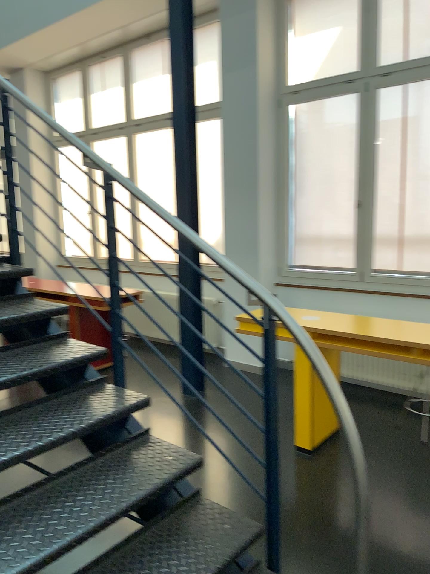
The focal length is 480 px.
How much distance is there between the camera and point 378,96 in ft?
13.8

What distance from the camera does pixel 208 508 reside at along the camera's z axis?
1837 millimetres

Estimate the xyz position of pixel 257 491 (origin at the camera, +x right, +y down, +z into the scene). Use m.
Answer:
(0.26, 1.25, 2.83)

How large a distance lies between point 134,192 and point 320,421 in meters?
2.23

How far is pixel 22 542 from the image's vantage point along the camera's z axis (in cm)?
141

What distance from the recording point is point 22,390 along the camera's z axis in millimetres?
1982

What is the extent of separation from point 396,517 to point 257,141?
3.33m

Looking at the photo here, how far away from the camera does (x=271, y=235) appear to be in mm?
4844

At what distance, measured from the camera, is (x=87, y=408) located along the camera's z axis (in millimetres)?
1955

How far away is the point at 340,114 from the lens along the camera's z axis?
4.47 metres

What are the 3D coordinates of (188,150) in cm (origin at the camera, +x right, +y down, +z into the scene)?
(-22, -111, 407)

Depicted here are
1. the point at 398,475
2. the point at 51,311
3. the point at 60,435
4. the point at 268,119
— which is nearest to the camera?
the point at 60,435

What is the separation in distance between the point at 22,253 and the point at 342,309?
9.61ft

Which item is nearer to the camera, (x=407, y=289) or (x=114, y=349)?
(x=114, y=349)

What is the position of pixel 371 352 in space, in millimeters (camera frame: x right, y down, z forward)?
(988, 447, 2992)

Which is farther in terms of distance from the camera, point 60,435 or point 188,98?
point 188,98

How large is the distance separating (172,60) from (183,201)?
117 cm

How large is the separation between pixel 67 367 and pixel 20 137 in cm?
139

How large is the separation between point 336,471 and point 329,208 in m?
2.56

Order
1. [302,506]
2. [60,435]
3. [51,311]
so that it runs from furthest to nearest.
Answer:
[302,506], [51,311], [60,435]

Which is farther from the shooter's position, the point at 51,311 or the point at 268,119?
the point at 268,119

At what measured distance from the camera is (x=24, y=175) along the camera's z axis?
277 centimetres

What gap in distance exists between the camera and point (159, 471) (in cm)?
179
